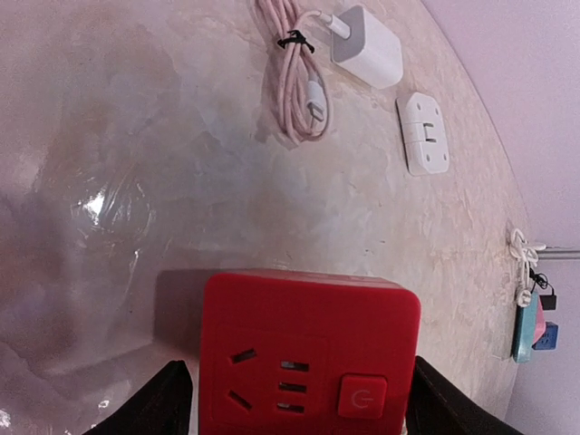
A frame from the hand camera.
**Question:** Given the spot at (80, 71) and the spot at (500, 289), return the one farther from the camera.
**Answer:** the spot at (500, 289)

**Question:** Given the spot at (523, 351) and the spot at (213, 254), return the one farther from the camera.
**Answer:** the spot at (523, 351)

**Question:** Given the spot at (290, 225) and the spot at (98, 76), return the one farther from the camera.
**Answer:** the spot at (290, 225)

**Question:** The spot at (128, 95) — depth? No need to be exact. Don't use digits.
**Answer:** eleven centimetres

